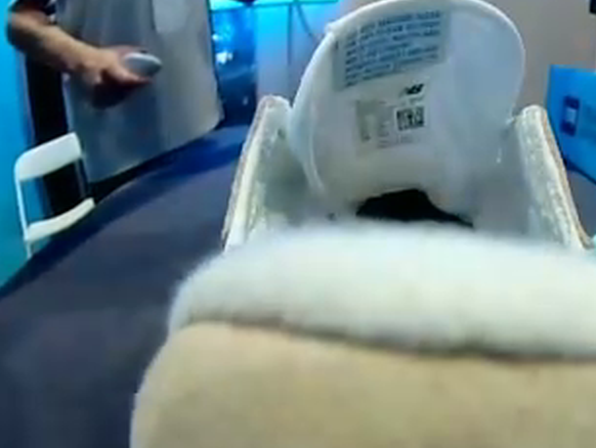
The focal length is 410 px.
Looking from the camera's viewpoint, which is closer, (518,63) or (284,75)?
(518,63)

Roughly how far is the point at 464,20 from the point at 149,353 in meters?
0.209

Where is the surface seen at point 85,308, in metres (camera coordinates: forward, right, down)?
(0.269, -0.159, 0.049)

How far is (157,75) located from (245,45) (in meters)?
1.461

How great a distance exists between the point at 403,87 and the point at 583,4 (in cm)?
189.2

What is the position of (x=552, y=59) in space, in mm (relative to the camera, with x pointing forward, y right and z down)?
(1446, 1003, -785)

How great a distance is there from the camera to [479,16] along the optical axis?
8.9 cm

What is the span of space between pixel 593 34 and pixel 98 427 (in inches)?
78.53

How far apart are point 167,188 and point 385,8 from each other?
0.462m

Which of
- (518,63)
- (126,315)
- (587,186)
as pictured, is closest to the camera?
(518,63)

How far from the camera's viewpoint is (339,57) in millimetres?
96

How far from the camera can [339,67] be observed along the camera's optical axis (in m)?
0.098

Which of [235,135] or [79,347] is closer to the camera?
[79,347]

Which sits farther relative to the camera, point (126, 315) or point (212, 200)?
point (212, 200)

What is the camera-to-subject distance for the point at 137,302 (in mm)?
263

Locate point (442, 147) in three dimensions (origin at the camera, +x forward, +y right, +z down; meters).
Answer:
(0.116, 0.041, -0.024)

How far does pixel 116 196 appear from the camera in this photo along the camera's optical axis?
53.7 cm

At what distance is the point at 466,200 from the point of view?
123 mm

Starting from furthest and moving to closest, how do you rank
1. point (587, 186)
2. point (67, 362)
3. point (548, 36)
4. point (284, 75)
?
point (284, 75)
point (548, 36)
point (587, 186)
point (67, 362)

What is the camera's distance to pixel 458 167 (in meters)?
0.117

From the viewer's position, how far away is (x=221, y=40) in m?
2.037

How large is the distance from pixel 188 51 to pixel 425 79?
80.8 centimetres

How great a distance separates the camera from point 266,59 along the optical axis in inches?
79.45
